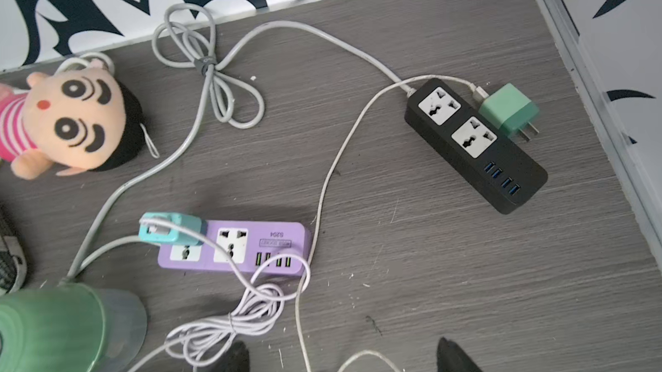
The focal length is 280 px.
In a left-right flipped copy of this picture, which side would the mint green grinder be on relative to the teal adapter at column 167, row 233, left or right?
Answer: Right
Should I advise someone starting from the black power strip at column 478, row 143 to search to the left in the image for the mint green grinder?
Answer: Yes
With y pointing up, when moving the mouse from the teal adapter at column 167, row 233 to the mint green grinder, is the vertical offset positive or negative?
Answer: Negative
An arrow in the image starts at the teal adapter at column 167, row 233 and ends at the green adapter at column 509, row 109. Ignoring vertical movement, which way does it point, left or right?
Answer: Right
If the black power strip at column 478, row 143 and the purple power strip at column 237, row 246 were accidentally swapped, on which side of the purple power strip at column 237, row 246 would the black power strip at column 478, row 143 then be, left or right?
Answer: Left
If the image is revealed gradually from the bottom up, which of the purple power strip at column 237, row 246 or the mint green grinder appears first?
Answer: The mint green grinder
